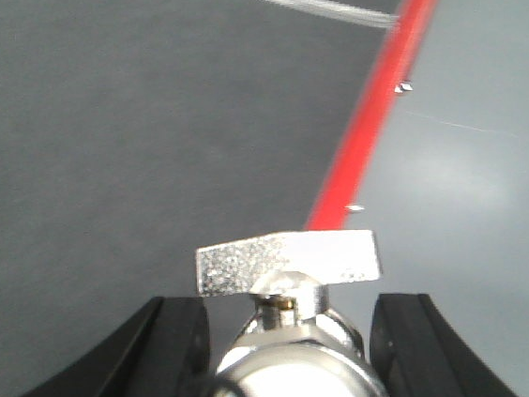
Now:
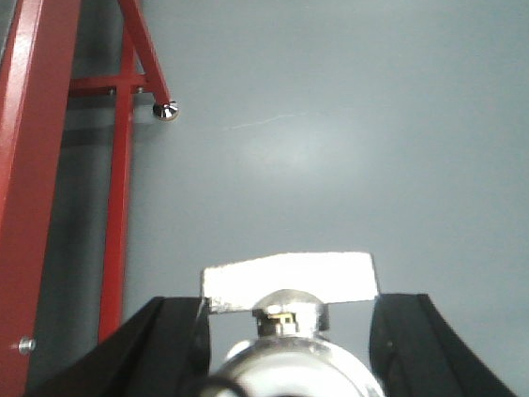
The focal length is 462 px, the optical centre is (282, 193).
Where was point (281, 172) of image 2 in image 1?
[453, 161]
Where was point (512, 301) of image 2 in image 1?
out of view
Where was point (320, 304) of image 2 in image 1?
moved
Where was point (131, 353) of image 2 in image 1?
on the gripper
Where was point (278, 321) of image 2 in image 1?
moved
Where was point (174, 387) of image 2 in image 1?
on the gripper
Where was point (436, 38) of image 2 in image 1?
out of view
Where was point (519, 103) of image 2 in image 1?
out of view
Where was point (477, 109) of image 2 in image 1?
out of view
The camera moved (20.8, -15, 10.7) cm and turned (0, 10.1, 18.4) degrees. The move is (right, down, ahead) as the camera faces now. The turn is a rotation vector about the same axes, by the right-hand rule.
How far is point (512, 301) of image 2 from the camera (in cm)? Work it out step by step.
Match in image 1: out of view, so can't triangulate
Depth by eye ≈ 121.0 cm
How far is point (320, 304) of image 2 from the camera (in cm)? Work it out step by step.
Match in image 1: it moved, so can't triangulate
Depth by eye ≈ 16.7 cm
